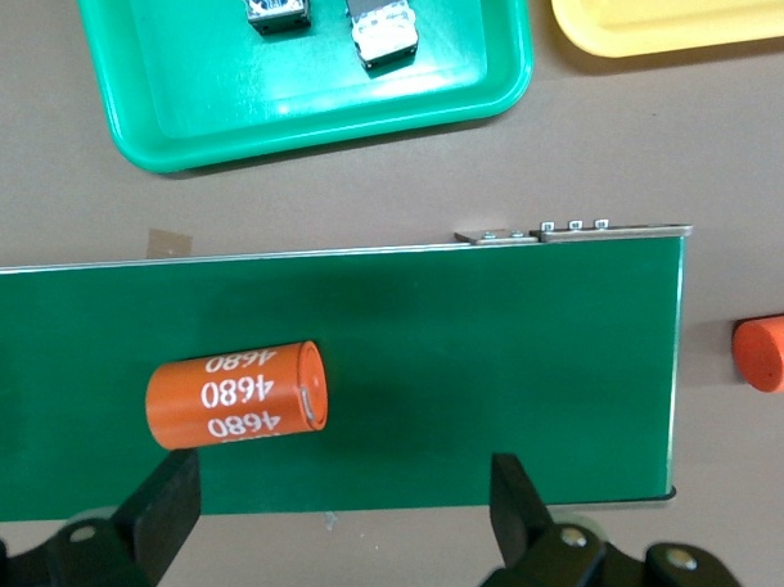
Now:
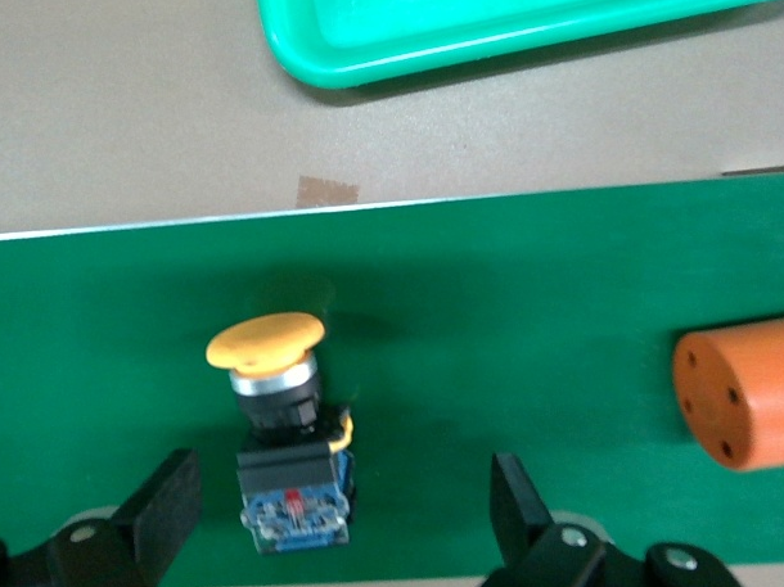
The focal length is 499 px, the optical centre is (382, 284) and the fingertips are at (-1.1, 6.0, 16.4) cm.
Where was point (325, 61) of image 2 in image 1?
[160, 152]
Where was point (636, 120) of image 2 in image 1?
[391, 193]
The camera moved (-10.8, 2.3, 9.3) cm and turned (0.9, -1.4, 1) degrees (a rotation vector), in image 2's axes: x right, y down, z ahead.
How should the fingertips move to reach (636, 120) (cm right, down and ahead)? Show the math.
Same point in image 1: (391, 193)
Lens distortion: small
With the camera's turn undone = (391, 193) rotated by (-0.9, 1.4, -1) degrees = (402, 201)
Parallax in x = 402 - 636 = -234 px
Pixels from centre = 402 - 382 = 20 px
Depth = (focal length * move right - pixels from centre * move ahead) / parallax = (499 * (-10.8) - 20 * 9.3) / (-234) = (-5389.2 - 186) / (-234) = -5575.2 / (-234) = 23.8 cm
Right of the camera ≈ 12.3 cm
Down from the camera ≈ -8.0 cm
Offset = (right, down, depth) - fingertips = (12.3, -8.0, 23.8) - (-1.1, 6.0, 16.4) = (13.4, -14.0, 7.4) cm
Between the fingers? no
